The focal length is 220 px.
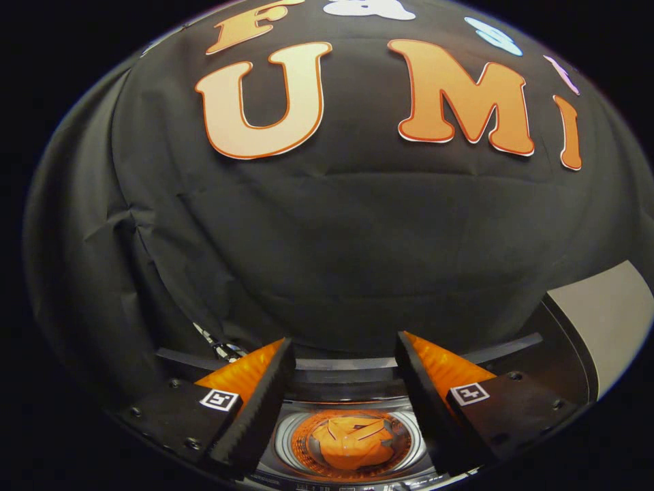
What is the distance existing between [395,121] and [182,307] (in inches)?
30.65

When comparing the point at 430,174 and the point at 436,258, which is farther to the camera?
the point at 436,258

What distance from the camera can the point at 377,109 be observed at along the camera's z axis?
1.125ft

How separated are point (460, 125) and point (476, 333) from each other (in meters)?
0.761

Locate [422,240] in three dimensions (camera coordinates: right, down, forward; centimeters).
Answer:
(21.3, -1.5, 47.1)

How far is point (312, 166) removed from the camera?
42.1 centimetres

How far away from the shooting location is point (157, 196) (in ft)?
1.492

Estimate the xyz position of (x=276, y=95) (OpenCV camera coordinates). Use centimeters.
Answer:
(-10.9, -34.8, 34.3)

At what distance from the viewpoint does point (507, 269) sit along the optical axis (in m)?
0.475

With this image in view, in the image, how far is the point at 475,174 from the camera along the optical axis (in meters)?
0.380

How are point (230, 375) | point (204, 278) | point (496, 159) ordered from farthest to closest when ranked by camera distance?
point (204, 278) > point (496, 159) > point (230, 375)

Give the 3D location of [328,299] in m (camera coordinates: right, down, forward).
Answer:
(0.001, 0.168, 0.589)

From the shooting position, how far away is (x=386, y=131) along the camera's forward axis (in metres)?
0.365

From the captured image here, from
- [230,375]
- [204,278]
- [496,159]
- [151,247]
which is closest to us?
[230,375]

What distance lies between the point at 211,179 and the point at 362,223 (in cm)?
37.5

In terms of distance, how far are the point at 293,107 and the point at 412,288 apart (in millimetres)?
556

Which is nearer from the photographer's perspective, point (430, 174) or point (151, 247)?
point (430, 174)

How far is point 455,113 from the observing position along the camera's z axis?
315 millimetres

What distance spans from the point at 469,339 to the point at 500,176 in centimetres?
65.2

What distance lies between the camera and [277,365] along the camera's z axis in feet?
0.351

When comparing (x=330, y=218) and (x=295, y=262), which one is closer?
(x=330, y=218)

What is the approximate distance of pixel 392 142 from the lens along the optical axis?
1.230ft

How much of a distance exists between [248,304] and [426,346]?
632 millimetres
